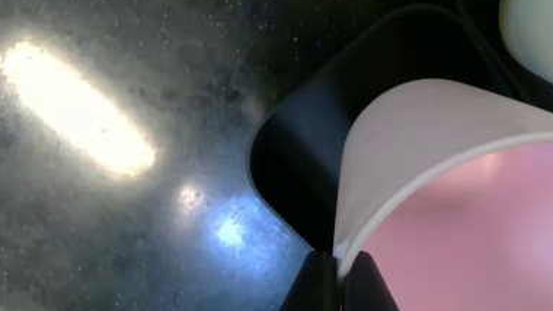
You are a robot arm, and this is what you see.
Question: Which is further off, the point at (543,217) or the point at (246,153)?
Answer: The point at (246,153).

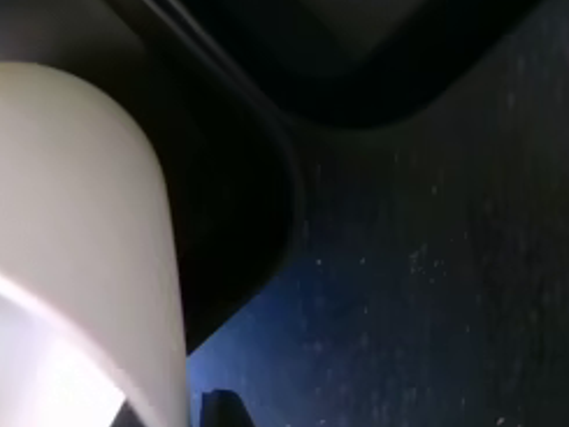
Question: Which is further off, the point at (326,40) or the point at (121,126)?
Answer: The point at (326,40).

